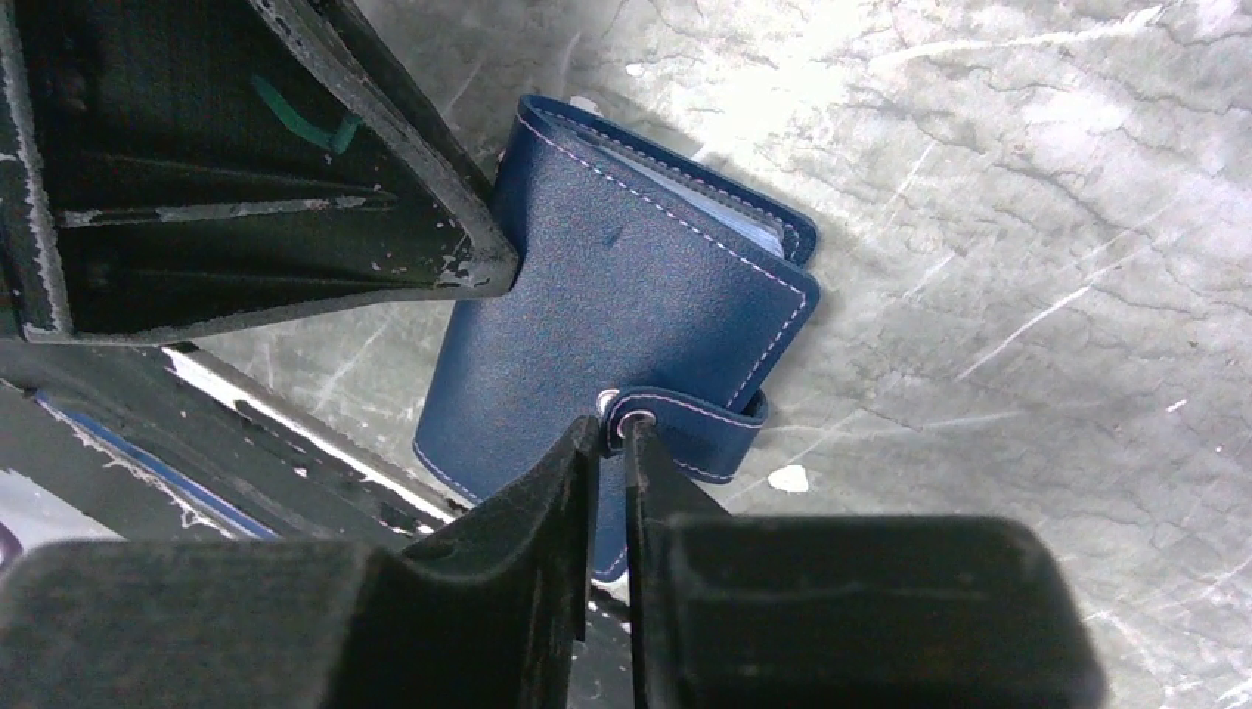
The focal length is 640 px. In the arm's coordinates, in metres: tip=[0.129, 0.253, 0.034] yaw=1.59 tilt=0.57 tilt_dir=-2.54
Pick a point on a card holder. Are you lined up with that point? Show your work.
Card holder: pixel (650, 316)
Going straight down, the gripper lands at: (649, 383)
Offset right in the image ≈ 0.006 m
Offset up in the image ≈ 0.026 m
Image right, in the arm's axes = (cos(yaw), sin(yaw)) = (cos(1.59), sin(1.59)) = (-0.019, 1.000)
Image up, in the arm's axes = (-sin(yaw), cos(yaw)) = (-1.000, -0.019)
Move = offset right × image right + offset up × image up = 0.006 × (-0.019, 1.000) + 0.026 × (-1.000, -0.019) = (-0.026, 0.006) m
New position = tip + move = (0.129, 0.253) + (-0.026, 0.006) = (0.103, 0.259) m
Length of the move = √((-0.026)² + 0.006²) = 0.027 m
Lined up (within 0.02 m)? 0.027 ≥ 0.02, so no
